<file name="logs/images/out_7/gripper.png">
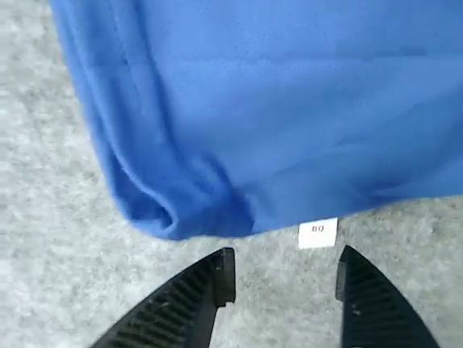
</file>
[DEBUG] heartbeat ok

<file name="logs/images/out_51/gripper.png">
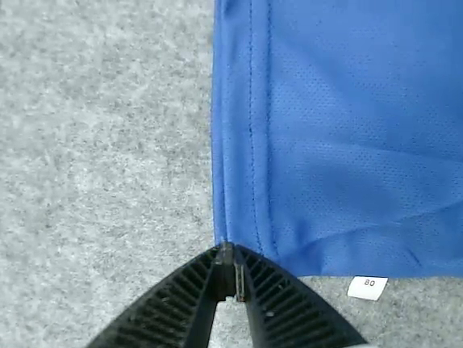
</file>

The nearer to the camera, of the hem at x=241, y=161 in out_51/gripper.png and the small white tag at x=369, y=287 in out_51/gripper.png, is the hem.
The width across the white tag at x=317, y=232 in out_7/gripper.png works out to 15 millimeters.
